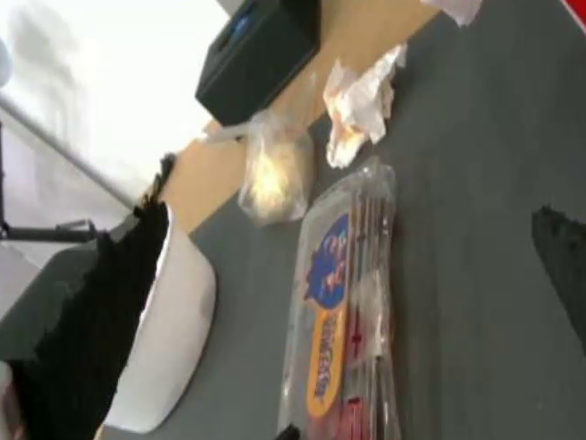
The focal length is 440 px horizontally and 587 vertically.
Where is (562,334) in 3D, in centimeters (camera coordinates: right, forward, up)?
(15.3, 24.0, -4.9)

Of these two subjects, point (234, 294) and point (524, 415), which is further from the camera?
point (234, 294)

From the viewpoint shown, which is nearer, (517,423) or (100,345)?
(100,345)

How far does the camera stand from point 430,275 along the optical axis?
1.058ft

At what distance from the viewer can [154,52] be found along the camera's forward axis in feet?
2.869

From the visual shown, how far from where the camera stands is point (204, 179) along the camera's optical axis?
79.3 centimetres

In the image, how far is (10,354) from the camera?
70 millimetres

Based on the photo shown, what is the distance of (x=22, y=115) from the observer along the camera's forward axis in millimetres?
1038

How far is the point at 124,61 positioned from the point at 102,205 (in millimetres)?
350

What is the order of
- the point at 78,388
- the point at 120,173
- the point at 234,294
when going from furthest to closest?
the point at 120,173 > the point at 234,294 > the point at 78,388

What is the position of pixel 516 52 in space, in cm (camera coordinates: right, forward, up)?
(18.4, 34.8, 10.4)

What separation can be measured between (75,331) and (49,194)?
1.184m

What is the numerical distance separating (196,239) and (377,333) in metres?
0.436

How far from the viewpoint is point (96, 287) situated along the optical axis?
87 millimetres

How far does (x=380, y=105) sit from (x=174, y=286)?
0.276 meters

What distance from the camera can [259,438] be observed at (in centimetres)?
38.6

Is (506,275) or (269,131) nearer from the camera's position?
(506,275)

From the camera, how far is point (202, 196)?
0.760 metres

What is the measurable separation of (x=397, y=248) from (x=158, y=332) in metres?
0.277

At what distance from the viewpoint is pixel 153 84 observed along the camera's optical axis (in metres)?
0.925

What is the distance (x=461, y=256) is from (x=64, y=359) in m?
0.283

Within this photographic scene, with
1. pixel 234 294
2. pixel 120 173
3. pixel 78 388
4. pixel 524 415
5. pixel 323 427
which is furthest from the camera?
pixel 120 173

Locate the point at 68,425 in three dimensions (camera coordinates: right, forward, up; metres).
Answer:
(-0.039, 0.077, -0.027)
